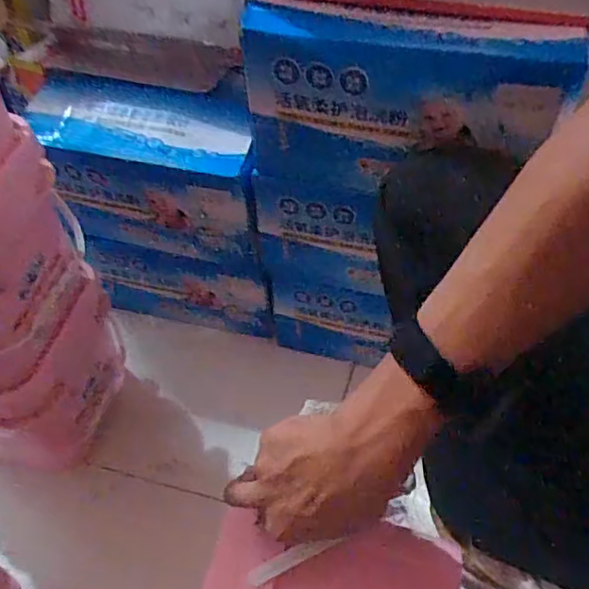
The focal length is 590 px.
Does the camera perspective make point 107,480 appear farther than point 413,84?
Yes

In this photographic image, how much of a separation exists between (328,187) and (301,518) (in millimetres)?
328

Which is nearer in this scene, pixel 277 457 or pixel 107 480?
pixel 277 457

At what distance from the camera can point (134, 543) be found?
0.70 m

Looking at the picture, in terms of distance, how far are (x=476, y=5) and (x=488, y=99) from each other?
0.259 feet

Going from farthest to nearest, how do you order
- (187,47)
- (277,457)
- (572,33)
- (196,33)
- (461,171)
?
(196,33)
(187,47)
(461,171)
(572,33)
(277,457)

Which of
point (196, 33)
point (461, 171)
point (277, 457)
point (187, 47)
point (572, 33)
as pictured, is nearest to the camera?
point (277, 457)

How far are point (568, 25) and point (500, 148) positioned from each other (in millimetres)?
103

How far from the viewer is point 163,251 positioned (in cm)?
76.8

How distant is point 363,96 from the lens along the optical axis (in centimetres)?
50.2

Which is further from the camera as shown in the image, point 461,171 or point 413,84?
point 461,171

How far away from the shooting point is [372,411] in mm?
353

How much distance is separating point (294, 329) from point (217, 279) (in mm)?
128

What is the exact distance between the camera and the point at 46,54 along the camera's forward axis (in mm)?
703

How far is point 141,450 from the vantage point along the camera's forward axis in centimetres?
74.4

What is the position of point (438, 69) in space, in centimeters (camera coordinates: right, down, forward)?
(11.5, -18.0, 47.0)

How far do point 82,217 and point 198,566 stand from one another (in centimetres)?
45.9

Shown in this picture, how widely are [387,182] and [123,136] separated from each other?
30.3 cm

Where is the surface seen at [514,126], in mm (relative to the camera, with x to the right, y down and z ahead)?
(182, -139, 486)

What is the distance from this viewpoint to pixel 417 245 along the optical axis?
61.9cm

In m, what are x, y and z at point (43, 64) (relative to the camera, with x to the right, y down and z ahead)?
(-0.300, -0.275, 0.704)

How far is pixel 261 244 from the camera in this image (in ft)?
2.28

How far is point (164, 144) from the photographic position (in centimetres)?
64.2
